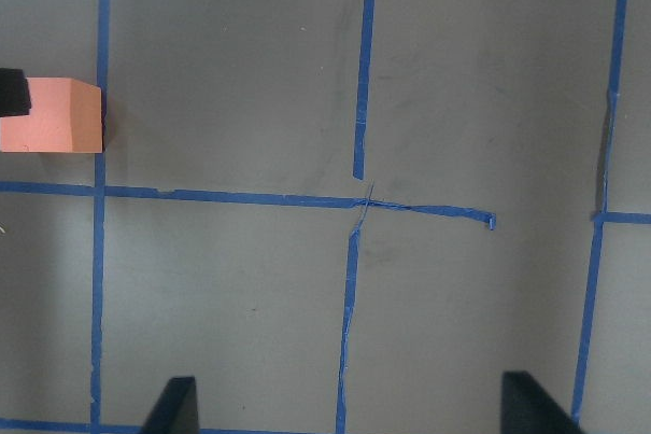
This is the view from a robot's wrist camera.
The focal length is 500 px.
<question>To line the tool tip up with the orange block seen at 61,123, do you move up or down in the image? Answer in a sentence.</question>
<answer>It has to go up to point at the orange block seen at 61,123.</answer>
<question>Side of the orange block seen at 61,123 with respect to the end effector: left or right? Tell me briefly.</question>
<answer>Left, I think.</answer>
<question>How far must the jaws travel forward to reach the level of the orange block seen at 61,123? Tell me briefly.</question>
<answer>Approximately 260 mm.</answer>
